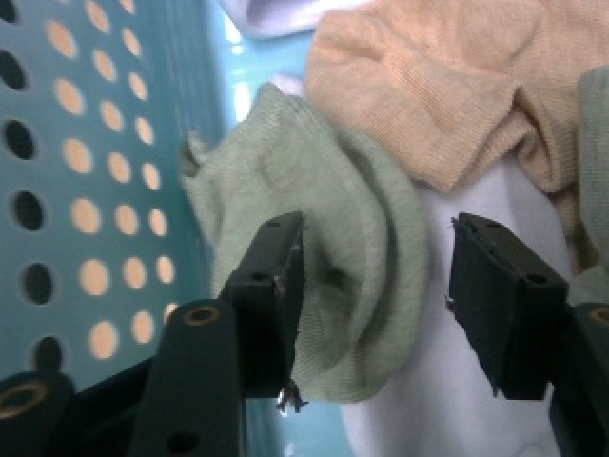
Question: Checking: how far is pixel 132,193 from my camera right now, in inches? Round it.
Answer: 5 in

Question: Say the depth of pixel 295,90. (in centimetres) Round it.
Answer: 14 cm

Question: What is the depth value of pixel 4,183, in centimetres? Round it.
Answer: 9 cm

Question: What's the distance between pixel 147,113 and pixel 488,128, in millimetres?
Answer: 106 mm

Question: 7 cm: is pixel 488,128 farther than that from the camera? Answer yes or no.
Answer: yes

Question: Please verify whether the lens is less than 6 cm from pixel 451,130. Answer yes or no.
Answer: no

